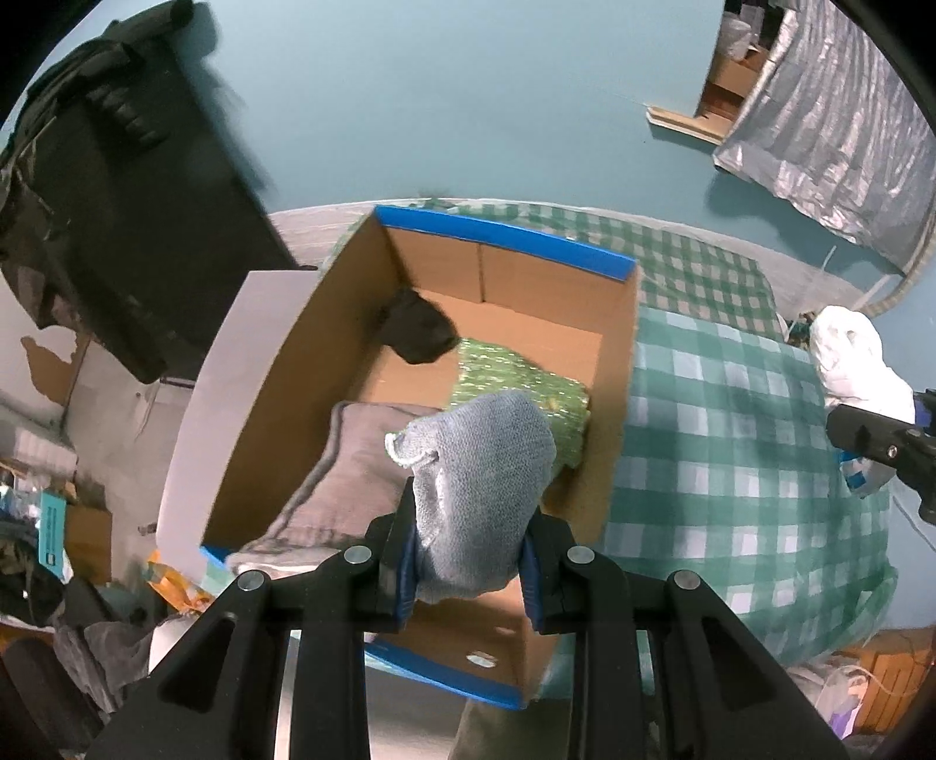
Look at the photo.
* **the small grey sock at pixel x=482, y=458 measured width:** 3.8 cm
* **the cardboard box at pixel x=554, y=299 compared to the grey pillow at pixel x=355, y=484, nearer:** The grey pillow
* **camera range to the small grey sock at pixel x=482, y=458:** 9.2 cm
